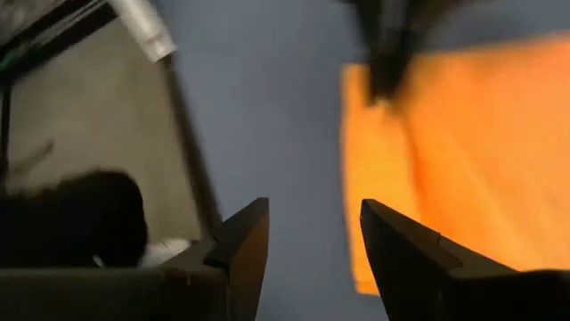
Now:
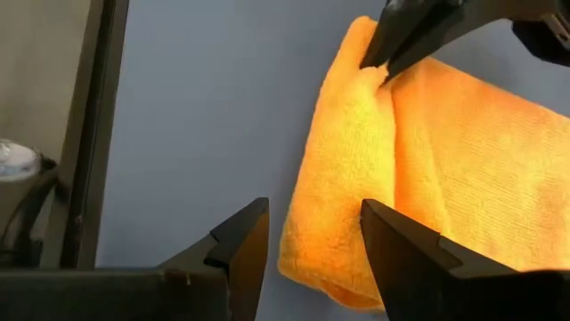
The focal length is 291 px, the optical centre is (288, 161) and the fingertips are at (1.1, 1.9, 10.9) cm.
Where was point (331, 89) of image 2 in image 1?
[348, 134]
